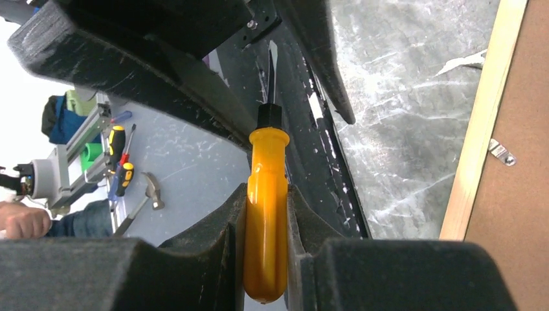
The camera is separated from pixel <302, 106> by 0.316 m.
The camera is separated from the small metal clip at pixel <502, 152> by 0.195 m.
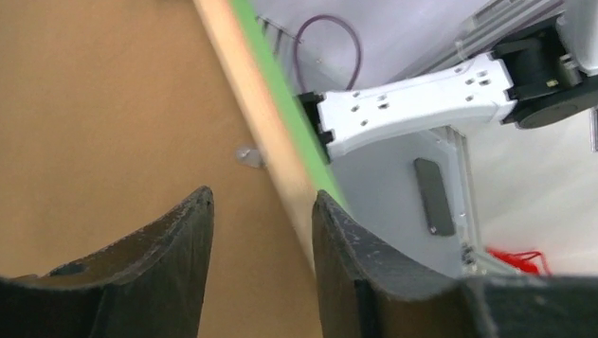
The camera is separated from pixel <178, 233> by 0.098 m.
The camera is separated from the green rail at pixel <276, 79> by 0.178 m.
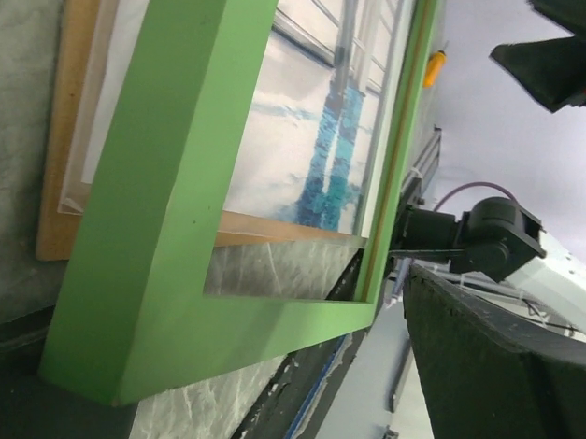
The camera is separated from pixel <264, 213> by 0.206 m.
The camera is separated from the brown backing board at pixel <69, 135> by 0.111 m.
